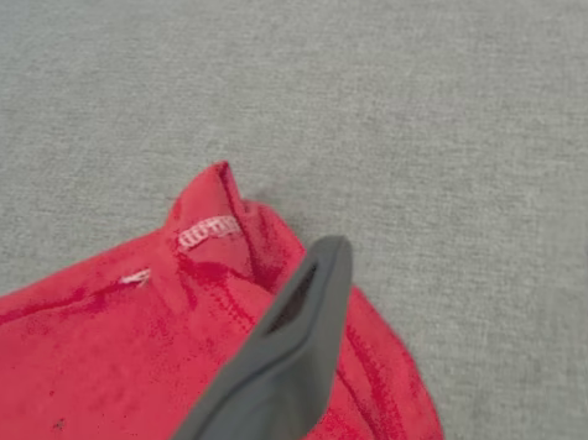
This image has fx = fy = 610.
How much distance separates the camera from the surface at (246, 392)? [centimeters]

~8.0cm.

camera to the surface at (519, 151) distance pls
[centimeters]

~21.7cm.

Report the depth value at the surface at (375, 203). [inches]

~8.8in.

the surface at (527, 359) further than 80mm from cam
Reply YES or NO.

YES.

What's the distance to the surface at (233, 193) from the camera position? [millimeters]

~218mm.

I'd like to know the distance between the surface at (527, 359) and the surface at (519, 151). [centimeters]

~8.3cm.

